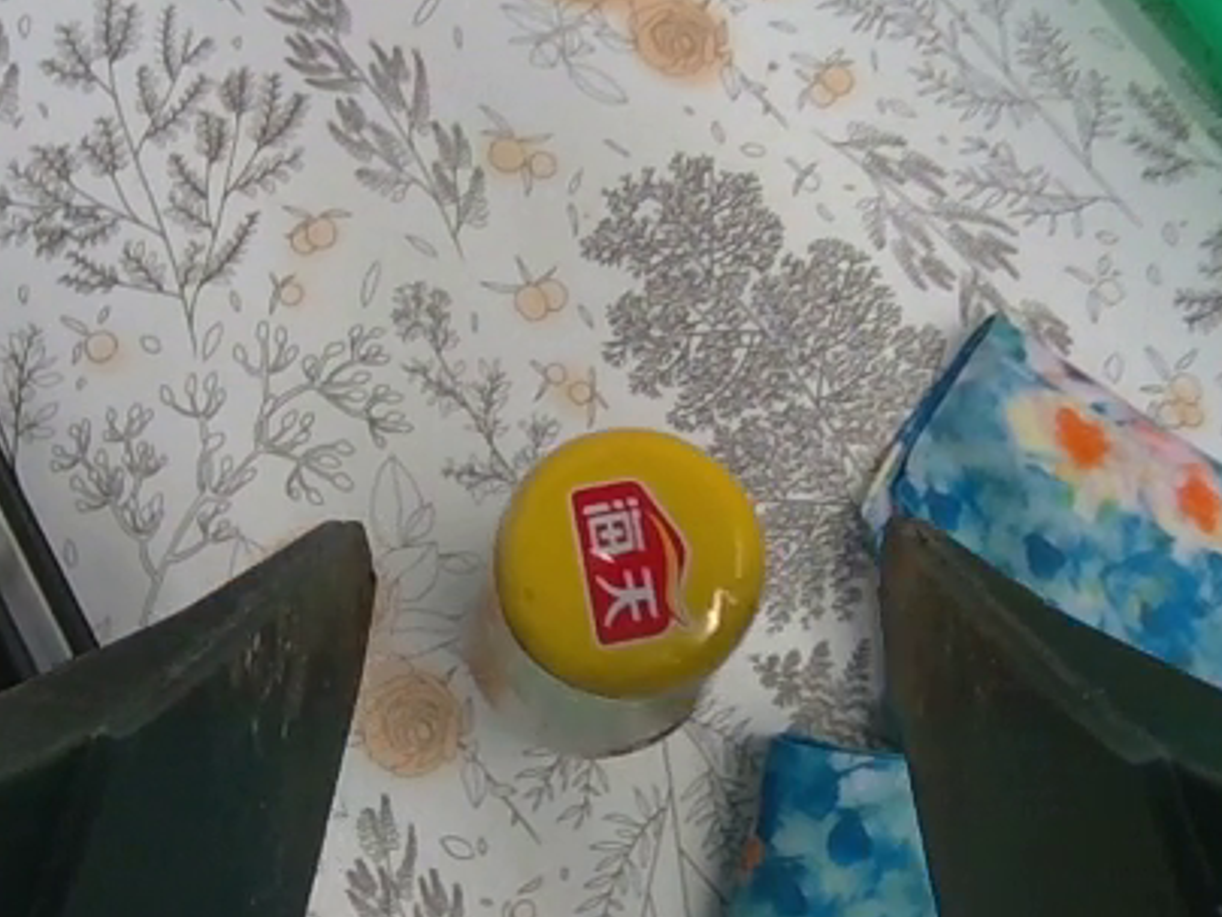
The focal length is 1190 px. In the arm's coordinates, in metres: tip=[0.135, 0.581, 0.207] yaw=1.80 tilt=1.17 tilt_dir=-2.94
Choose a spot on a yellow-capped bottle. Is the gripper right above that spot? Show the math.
Yellow-capped bottle: pixel (627, 564)
Going straight down, the gripper lands at: (622, 550)
Gap right in the picture ≈ 0.000 m
Gap up in the picture ≈ -0.003 m
Picture right, in the arm's axes = (cos(yaw), sin(yaw)) = (cos(1.80), sin(1.80)) = (-0.227, 0.974)
Picture up, in the arm's axes = (-sin(yaw), cos(yaw)) = (-0.974, -0.227)
Move = gap right × picture right + gap up × picture up = 0.000 × (-0.227, 0.974) + (-0.003) × (-0.974, -0.227) = (0.003, 0.001) m
Target = tip + move = (0.135, 0.581) + (0.003, 0.001) = (0.138, 0.582) m
Length of the move = √(0.003² + 0.001²) = 0.003 m
Lined up (within 0.02 m)? 0.003 < 0.02, so yes
